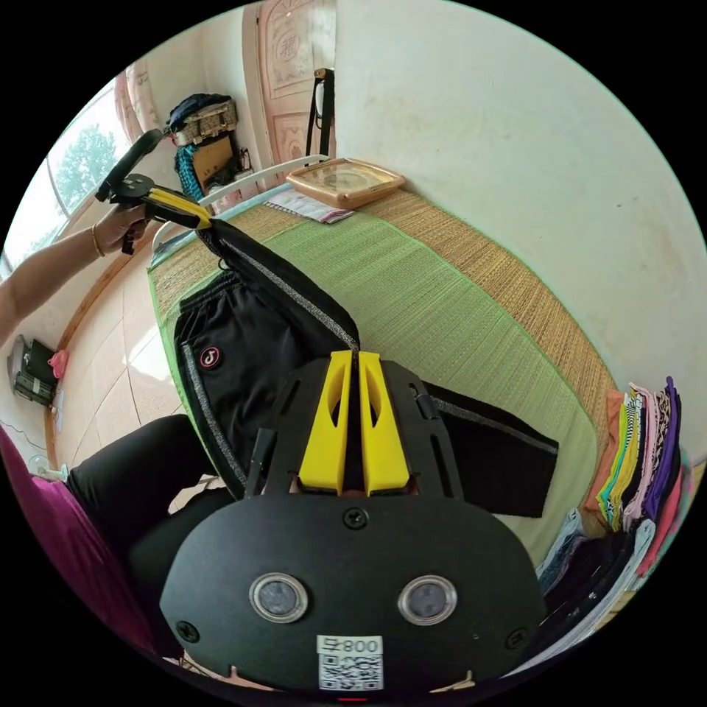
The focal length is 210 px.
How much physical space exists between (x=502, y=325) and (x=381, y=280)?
0.325 meters

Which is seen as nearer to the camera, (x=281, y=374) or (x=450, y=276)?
(x=281, y=374)

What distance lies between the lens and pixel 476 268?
0.509 metres

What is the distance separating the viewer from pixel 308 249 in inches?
20.16

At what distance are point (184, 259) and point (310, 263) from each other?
1.520ft

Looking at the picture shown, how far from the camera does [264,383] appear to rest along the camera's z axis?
346mm

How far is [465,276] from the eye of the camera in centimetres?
49.0

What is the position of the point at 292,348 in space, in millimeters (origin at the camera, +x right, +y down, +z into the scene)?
(-118, -17, 366)

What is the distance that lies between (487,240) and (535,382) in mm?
496

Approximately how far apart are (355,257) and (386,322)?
210 millimetres

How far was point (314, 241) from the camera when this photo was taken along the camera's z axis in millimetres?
524

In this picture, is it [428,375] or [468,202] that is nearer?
[428,375]

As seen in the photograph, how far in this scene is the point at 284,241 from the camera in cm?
52.6

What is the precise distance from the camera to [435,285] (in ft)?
1.563

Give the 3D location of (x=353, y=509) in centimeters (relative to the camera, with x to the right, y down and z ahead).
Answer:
(-0.1, 4.1, 4.7)

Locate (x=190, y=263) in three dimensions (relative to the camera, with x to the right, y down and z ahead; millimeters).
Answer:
(-531, -302, 493)

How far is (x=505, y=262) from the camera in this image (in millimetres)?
525

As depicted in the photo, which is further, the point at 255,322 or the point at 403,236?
the point at 403,236

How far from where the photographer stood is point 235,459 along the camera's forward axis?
29.2 cm

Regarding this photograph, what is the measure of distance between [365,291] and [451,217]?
493 millimetres
